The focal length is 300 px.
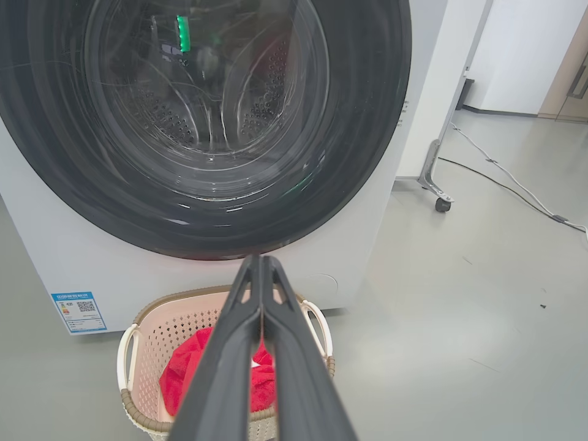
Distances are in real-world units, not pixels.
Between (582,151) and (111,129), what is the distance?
10.124 feet

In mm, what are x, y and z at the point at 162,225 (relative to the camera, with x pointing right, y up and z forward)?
(-182, -7, 403)

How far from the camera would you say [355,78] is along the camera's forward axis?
373 millimetres

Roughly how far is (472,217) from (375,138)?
961mm

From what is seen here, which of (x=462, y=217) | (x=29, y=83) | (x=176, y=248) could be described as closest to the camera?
(x=29, y=83)

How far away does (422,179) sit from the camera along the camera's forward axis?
4.186 ft

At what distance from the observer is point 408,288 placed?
0.789 metres

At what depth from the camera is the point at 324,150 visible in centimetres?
41.4

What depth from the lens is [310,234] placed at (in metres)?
0.519

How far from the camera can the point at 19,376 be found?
0.459 m

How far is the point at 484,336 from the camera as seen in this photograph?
2.255 feet

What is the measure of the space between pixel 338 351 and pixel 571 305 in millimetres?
665

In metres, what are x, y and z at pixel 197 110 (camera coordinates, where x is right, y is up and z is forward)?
(-0.134, 0.153, 0.407)

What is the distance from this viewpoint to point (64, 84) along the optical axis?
0.308m

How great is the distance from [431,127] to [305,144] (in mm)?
915

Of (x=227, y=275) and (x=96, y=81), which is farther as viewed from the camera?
(x=227, y=275)

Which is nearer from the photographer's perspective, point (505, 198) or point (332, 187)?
point (332, 187)

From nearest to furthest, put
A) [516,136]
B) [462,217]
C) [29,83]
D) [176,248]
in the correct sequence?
[29,83] < [176,248] < [462,217] < [516,136]

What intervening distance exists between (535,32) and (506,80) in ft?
1.515

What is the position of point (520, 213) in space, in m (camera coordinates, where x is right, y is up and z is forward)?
(0.897, 0.028, 1.263)

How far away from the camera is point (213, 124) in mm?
421

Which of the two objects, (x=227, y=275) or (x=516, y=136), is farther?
(x=516, y=136)

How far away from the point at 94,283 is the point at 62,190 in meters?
0.189
